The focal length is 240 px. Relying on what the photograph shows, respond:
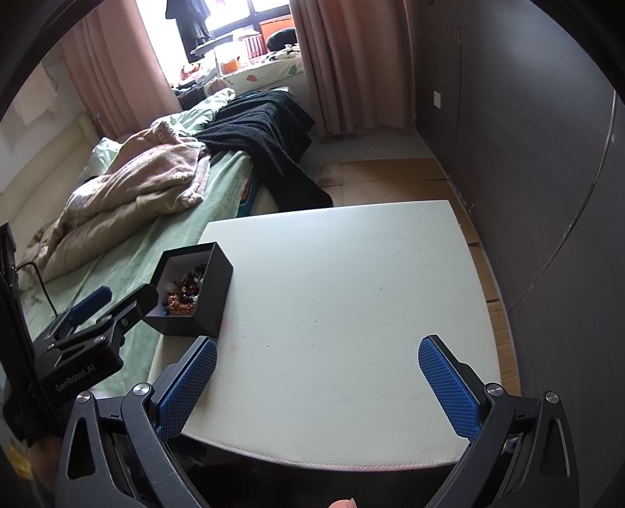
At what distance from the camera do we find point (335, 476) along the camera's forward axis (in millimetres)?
157

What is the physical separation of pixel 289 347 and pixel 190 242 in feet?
1.00

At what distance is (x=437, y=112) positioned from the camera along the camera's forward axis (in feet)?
3.31

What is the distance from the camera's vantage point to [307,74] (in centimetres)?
117.8

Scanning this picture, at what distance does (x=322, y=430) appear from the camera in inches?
7.41

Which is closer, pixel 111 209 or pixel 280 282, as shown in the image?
pixel 280 282

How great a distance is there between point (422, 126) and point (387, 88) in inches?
13.25

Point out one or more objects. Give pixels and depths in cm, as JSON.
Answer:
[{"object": "bare tabletop", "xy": [352, 282], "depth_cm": 29.4}, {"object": "jewelry", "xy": [183, 293], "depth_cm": 30.0}, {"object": "box", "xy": [211, 297], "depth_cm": 27.9}]

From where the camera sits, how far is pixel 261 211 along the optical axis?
768 mm

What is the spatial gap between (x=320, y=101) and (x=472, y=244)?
122.2 centimetres

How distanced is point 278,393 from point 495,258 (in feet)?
2.71

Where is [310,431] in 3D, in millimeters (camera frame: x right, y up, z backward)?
(-3, -171, -189)

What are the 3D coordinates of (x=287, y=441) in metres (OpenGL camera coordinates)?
(-0.025, -0.183, -0.185)

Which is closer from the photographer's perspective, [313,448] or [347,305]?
[313,448]

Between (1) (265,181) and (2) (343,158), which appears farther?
(2) (343,158)

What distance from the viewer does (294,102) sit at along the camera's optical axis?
3.571 ft

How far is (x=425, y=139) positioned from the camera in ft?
4.35

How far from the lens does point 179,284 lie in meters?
0.32
